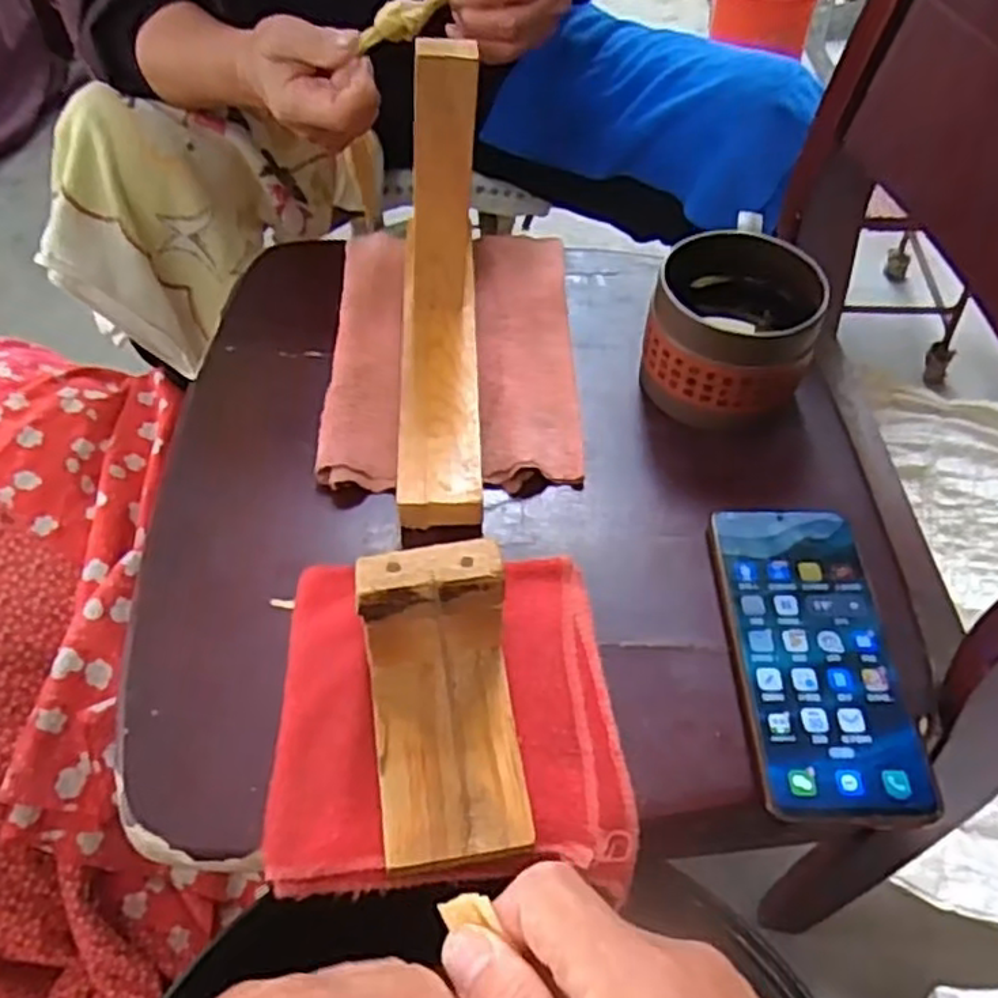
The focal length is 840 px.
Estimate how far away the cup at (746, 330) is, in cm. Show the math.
Edges: (734, 231), (734, 424)
True size across the line of sight ≈ 11.3 cm
Size in the image = 424 − 231 = 193 px
Depth = focal length × true size ÷ size in the image = 840 × 11.3 ÷ 193 = 49.2 cm
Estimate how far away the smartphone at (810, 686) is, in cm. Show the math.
Edges: (784, 510), (857, 823)
True size across the line of sight ≈ 15.4 cm
Size in the image = √((857 − 784)² + (823 − 510)²) = 321 px
Depth = focal length × true size ÷ size in the image = 840 × 15.4 ÷ 321 = 40.3 cm
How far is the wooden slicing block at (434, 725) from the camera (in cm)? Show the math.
Edges: (425, 546), (464, 861)
True size across the line of sight ≈ 13.0 cm
Size in the image = √((464 − 425)² + (861 − 546)²) = 317 px
Depth = focal length × true size ÷ size in the image = 840 × 13.0 ÷ 317 = 34.4 cm
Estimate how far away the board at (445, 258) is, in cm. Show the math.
Edges: (439, 40), (439, 535)
True size across the line of sight ≈ 25.5 cm
Size in the image = 535 − 40 = 495 px
Depth = focal length × true size ÷ size in the image = 840 × 25.5 ÷ 495 = 43.3 cm
